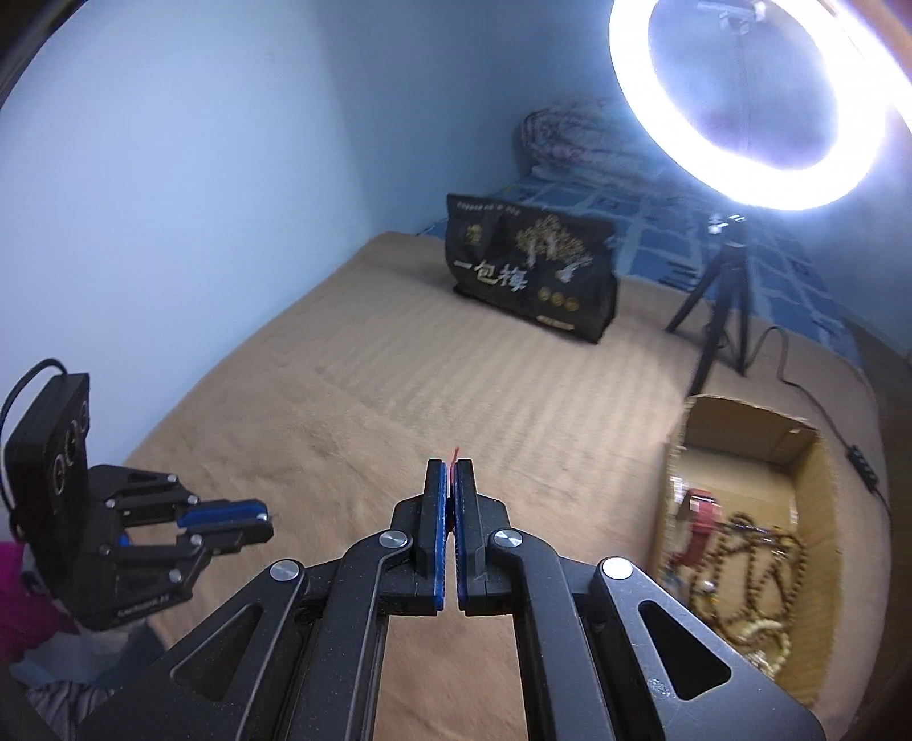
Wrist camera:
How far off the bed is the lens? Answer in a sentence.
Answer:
It's 27 centimeters up.
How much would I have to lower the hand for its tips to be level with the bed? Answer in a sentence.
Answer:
I'd estimate 15 centimeters.
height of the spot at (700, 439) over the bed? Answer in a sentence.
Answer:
Its height is 2 centimeters.
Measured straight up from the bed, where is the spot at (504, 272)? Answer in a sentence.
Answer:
Its height is 5 centimeters.
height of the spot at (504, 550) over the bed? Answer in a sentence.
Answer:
It's 19 centimeters up.
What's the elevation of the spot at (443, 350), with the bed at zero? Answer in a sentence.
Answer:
It's 0 centimeters up.
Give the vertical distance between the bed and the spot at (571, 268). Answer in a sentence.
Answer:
Its height is 8 centimeters.
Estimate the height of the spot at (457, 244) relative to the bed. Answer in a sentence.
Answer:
Its height is 8 centimeters.
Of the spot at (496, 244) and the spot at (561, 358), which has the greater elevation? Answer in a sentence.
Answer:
It's the spot at (496, 244).
